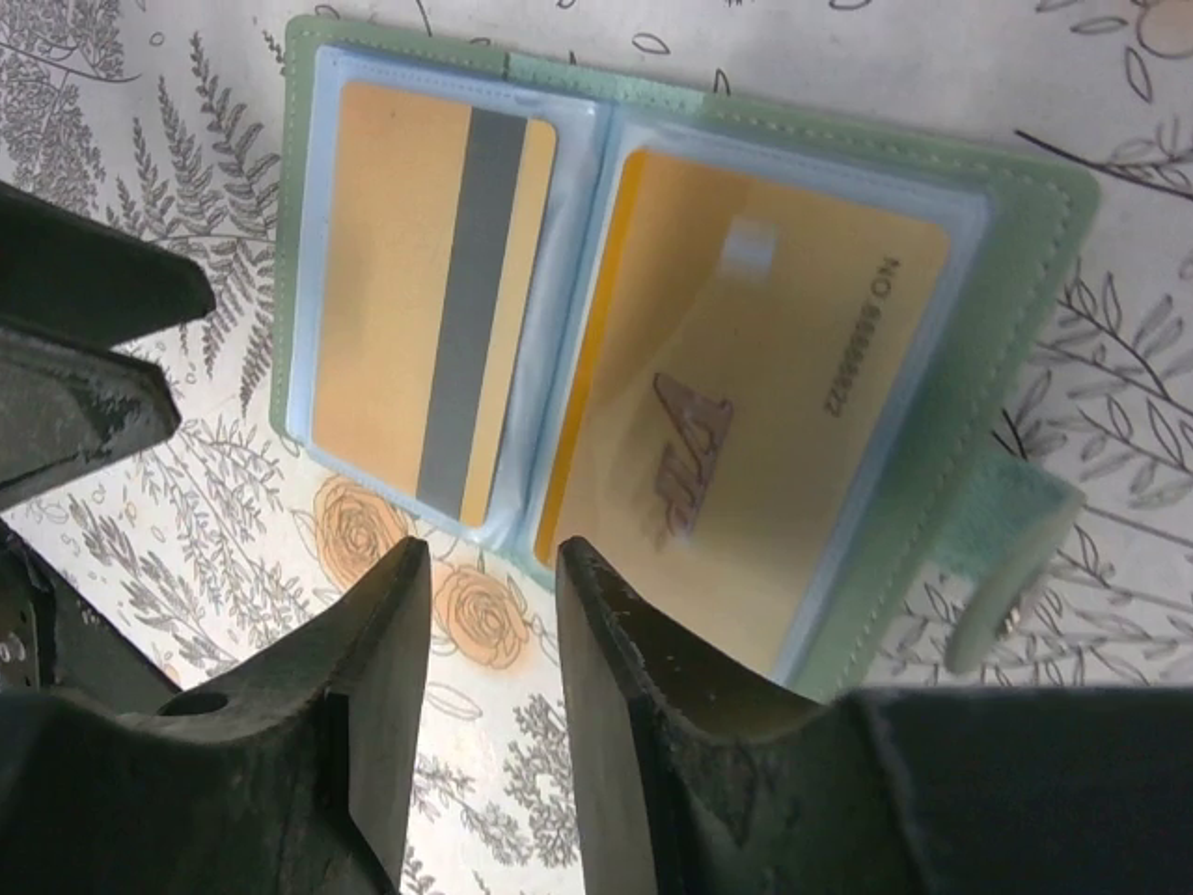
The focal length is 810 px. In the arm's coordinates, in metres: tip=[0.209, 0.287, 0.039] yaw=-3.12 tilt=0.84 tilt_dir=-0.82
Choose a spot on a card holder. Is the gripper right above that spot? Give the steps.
Card holder: at (660, 306)
Where the gripper would land: (557, 520)
Offset right in the image: about 0.021 m
Offset up in the image: about 0.045 m
Image right, in the arm's axes = (cos(yaw), sin(yaw)) = (cos(-3.12), sin(-3.12)) = (-1.000, -0.022)
Image up, in the arm's axes = (-sin(yaw), cos(yaw)) = (0.022, -1.000)
Move = offset right * image right + offset up * image up = 0.021 * (-1.000, -0.022) + 0.045 * (0.022, -1.000) = (-0.020, -0.045) m
Target = tip + move = (0.209, 0.287) + (-0.020, -0.045) = (0.189, 0.242) m
Length of the move = sqrt((-0.020)^2 + (-0.045)^2) = 0.049 m
Lined up (within 0.02 m)? 0.049 >= 0.02, so no
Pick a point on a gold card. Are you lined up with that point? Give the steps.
Gold card: at (765, 278)
Where the gripper would land: (557, 520)
Offset right in the image: about 0.039 m
Offset up in the image: about 0.050 m
Image right, in the arm's axes = (cos(yaw), sin(yaw)) = (cos(-3.12), sin(-3.12)) = (-1.000, -0.022)
Image up, in the arm's axes = (-sin(yaw), cos(yaw)) = (0.022, -1.000)
Move = offset right * image right + offset up * image up = 0.039 * (-1.000, -0.022) + 0.050 * (0.022, -1.000) = (-0.038, -0.051) m
Target = tip + move = (0.209, 0.287) + (-0.038, -0.051) = (0.171, 0.236) m
Length of the move = sqrt((-0.038)^2 + (-0.051)^2) = 0.064 m
Lined up (within 0.02 m)? 0.064 >= 0.02, so no
